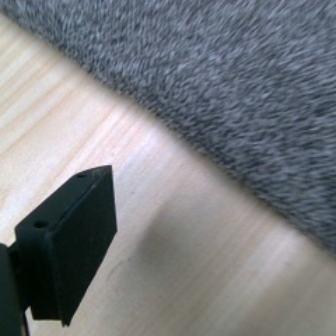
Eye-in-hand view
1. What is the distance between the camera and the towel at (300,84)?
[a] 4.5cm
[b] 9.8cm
[b] 9.8cm
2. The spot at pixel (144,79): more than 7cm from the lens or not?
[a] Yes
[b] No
[a] Yes
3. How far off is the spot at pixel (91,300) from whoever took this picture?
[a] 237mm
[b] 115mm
[b] 115mm
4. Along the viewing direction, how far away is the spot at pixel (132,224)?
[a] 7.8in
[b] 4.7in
[b] 4.7in
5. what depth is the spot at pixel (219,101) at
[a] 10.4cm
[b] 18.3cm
[a] 10.4cm
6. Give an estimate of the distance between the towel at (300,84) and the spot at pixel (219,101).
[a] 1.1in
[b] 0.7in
[a] 1.1in
